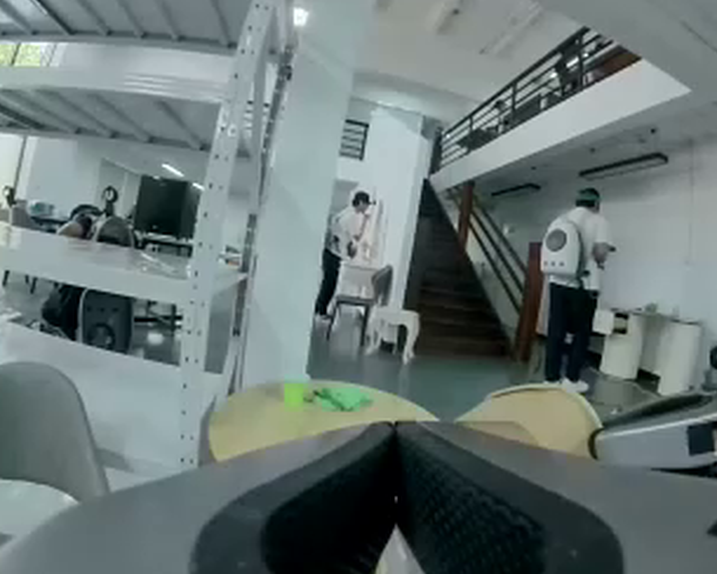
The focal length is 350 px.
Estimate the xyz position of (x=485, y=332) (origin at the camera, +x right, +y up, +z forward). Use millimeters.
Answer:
(1427, -534, 3865)

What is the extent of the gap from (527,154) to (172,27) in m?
3.78

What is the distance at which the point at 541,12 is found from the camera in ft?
13.92

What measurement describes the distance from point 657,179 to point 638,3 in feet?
7.96

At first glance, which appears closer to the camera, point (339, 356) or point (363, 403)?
point (363, 403)

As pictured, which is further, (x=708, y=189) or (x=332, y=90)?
(x=708, y=189)

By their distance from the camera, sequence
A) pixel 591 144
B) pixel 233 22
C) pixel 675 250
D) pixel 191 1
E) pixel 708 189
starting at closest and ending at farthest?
pixel 191 1 → pixel 233 22 → pixel 708 189 → pixel 675 250 → pixel 591 144

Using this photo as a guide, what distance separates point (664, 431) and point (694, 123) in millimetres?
3883

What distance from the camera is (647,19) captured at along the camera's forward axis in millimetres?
1308

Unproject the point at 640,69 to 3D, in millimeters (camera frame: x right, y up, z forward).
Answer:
(2265, 1719, 2045)

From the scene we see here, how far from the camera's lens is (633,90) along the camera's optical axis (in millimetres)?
2153

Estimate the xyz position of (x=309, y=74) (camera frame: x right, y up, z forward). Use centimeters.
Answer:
(-17.6, 71.9, 107.8)

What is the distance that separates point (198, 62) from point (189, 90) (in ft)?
11.79

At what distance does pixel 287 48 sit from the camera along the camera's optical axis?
1.14m

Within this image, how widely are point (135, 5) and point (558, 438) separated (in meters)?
1.52

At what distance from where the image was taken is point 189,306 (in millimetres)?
690

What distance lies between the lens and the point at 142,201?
8.320 ft

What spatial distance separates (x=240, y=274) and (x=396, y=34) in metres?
6.79

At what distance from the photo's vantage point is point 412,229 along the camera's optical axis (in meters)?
3.17

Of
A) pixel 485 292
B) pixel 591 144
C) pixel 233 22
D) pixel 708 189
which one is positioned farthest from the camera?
pixel 485 292

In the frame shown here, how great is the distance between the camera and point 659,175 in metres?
2.94

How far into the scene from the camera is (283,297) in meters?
1.16

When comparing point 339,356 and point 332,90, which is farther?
point 339,356
